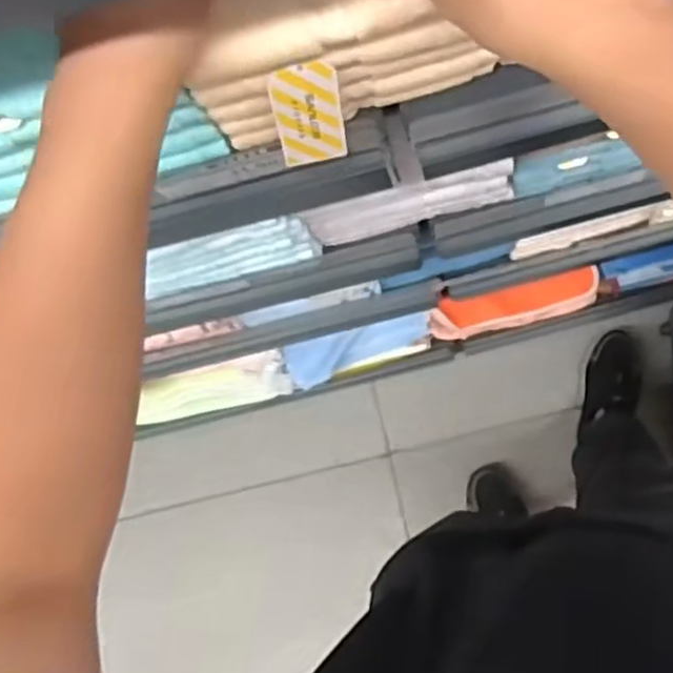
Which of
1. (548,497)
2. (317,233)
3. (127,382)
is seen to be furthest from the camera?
(548,497)

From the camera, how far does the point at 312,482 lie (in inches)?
64.44

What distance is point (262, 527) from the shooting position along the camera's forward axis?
1642 mm

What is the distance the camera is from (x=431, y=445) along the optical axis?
5.195ft

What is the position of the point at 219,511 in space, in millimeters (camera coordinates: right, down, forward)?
(-235, 367, 1673)

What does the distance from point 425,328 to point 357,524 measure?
1.648 feet

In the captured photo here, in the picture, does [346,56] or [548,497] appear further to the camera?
[548,497]

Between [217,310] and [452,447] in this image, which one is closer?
[217,310]

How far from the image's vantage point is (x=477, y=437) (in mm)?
1577

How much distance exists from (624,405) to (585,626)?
3.526ft

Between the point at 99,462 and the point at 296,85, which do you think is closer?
the point at 99,462

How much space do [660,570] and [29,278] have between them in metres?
0.334

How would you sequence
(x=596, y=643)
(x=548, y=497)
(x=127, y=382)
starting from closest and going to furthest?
(x=596, y=643) → (x=127, y=382) → (x=548, y=497)

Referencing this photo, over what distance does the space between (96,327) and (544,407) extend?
1.309m

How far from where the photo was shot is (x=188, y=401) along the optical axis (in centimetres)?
131.9

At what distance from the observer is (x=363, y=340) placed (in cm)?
131.4

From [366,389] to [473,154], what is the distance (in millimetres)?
1111

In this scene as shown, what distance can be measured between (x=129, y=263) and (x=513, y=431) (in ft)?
4.254

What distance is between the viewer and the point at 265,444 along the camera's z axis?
1.668m

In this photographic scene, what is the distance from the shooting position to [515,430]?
1562mm

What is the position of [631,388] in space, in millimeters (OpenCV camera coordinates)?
(553, 98, 1390)

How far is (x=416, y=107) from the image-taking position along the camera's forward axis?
0.515 meters

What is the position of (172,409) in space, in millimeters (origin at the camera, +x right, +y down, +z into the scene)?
(-259, 119, 1313)
